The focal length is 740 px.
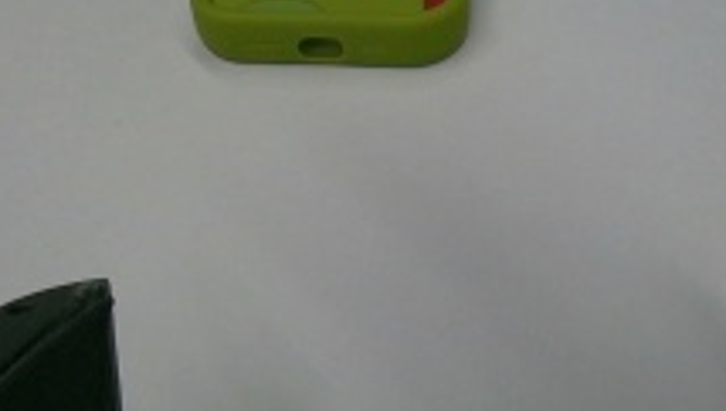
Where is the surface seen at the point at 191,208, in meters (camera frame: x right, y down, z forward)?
(-0.040, 0.001, 0.177)

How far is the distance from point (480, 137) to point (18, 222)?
113mm

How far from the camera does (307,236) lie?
6.60 inches

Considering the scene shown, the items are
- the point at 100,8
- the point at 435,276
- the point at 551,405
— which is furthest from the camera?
the point at 100,8

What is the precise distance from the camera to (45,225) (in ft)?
0.584

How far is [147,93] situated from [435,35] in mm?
78

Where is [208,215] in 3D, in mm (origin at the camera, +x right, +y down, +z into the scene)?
(-36, 3, 175)

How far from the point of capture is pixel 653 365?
0.139m

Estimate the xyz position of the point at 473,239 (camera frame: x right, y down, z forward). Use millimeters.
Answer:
(25, 8, 162)

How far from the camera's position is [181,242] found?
0.559ft

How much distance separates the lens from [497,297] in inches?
6.00

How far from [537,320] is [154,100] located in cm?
11.7

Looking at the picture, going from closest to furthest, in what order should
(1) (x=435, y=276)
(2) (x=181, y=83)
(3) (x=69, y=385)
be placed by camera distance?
(3) (x=69, y=385) < (1) (x=435, y=276) < (2) (x=181, y=83)

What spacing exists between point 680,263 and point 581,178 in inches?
1.17

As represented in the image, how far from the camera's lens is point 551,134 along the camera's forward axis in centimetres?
17.8

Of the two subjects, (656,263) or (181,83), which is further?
(181,83)

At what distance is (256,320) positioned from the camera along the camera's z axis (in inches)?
6.13

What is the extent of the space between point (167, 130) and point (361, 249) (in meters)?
0.064

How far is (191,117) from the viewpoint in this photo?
0.195m

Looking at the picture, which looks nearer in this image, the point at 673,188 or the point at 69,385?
the point at 69,385

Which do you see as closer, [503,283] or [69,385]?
[69,385]

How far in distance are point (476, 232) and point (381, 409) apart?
46mm

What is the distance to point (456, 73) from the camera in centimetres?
19.5
